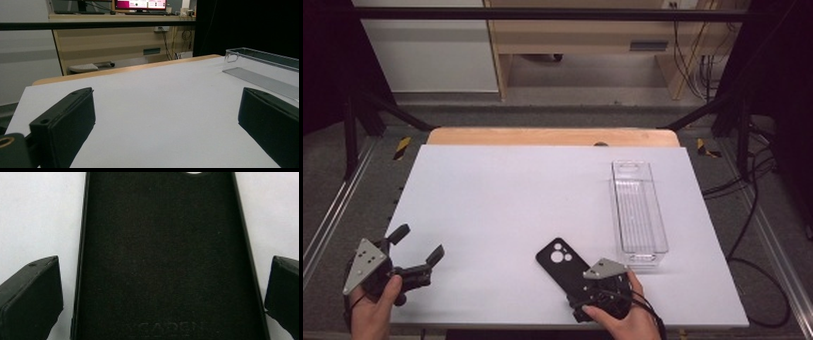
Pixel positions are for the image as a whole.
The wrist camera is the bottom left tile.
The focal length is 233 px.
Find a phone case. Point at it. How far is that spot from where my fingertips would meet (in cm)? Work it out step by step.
Where the fingertips would meet: pixel (160, 264), depth ≈ 11.2 cm
Phone case: pixel (168, 256), depth ≈ 11.5 cm
Ahead = object depth - fingertip depth = 11.5 - 11.2 = 0.3 cm
Right of the fingertips ≈ 0.4 cm
Down from the fingertips ≈ -0.4 cm
Straight-line distance = √(ahead² + right² + down²) = √(0.3² + 0.4² + (-0.4)²) = 0.6 cm
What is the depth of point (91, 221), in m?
0.124
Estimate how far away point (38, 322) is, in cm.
7.3
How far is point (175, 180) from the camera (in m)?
0.132
